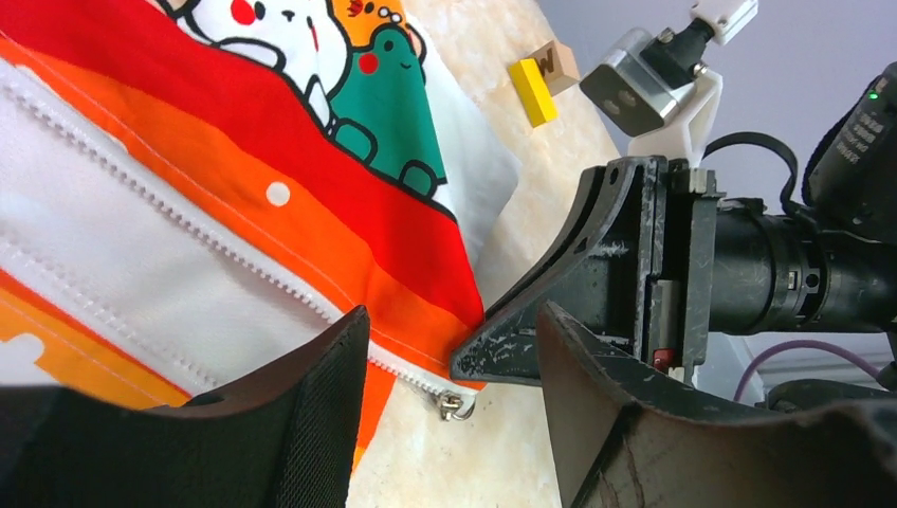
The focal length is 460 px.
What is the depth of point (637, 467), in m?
0.067
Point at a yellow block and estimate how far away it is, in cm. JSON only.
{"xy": [528, 79], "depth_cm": 34.0}
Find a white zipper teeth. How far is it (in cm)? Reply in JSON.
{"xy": [38, 108], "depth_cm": 13.4}
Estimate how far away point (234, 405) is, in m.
0.068
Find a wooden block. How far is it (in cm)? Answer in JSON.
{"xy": [555, 60], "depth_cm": 35.1}
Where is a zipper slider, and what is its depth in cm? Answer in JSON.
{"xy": [450, 402], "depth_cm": 21.6}
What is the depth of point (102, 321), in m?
0.130
